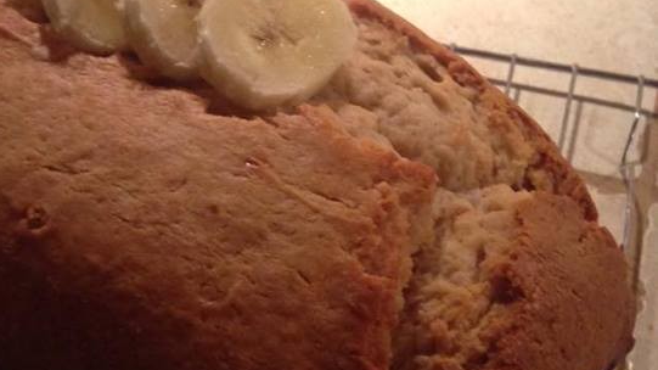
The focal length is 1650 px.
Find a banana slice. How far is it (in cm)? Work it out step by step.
Pixel: (273, 34)
Opposite edges: (201, 66), (342, 3)
Size in the image = sqrt((342 - 201)**2 + (66 - 3)**2) = 154 px
Physical size ~ 3.3 cm
Depth = focal length * physical size / size in the image = 1650 * 3.3 / 154 = 35.4 cm
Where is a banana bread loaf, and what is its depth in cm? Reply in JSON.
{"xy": [163, 256], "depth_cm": 32.7}
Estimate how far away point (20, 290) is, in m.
0.335
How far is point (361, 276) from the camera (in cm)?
32.6
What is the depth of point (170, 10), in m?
0.351
